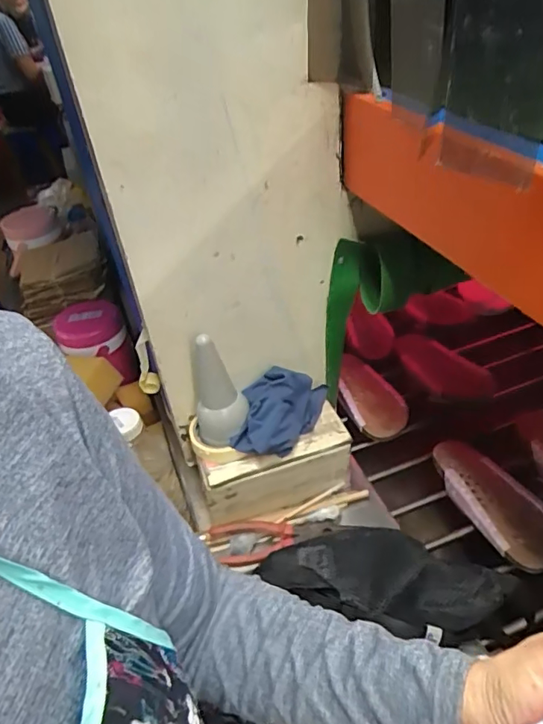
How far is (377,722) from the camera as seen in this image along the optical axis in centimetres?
28.4

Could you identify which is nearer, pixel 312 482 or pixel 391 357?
pixel 312 482

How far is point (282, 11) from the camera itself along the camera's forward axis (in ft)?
1.528

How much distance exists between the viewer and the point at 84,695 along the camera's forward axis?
204 mm

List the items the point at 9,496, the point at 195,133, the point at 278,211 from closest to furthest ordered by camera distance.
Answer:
the point at 9,496 → the point at 195,133 → the point at 278,211

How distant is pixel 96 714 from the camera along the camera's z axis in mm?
200

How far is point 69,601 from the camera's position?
214mm

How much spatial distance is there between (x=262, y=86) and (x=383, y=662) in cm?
48.2

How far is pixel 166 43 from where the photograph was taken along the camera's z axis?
47.6cm

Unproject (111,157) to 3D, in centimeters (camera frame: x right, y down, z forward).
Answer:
(-15.2, -19.3, 50.9)

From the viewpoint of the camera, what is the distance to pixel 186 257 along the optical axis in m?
0.595

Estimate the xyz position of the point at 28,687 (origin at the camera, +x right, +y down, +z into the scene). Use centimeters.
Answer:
(-8.5, 11.3, 18.7)

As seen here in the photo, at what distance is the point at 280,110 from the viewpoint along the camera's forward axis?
530 millimetres

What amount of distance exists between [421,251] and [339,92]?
0.648ft

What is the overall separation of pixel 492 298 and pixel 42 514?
1.015 metres

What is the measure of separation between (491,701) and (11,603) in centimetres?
21.4

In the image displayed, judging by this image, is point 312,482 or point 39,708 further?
point 312,482

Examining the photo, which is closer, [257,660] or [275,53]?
[257,660]

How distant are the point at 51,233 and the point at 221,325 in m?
0.941

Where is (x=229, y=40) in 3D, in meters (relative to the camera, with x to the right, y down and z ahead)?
(-0.037, -0.285, 0.477)

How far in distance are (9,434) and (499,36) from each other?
310 millimetres

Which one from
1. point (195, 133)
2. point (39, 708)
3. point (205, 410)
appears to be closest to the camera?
point (39, 708)

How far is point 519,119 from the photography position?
1.018 feet
